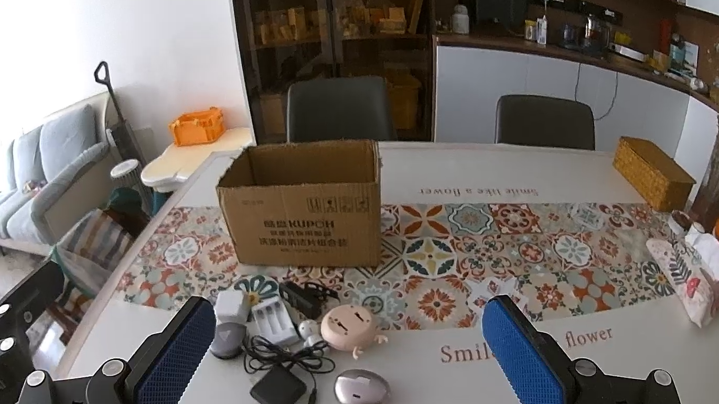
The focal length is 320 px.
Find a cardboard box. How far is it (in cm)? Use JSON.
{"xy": [296, 204], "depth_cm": 43.3}
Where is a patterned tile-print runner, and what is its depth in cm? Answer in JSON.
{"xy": [581, 258], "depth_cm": 46.6}
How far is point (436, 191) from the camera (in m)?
0.675
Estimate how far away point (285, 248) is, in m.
0.485
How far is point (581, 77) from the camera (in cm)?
105.9
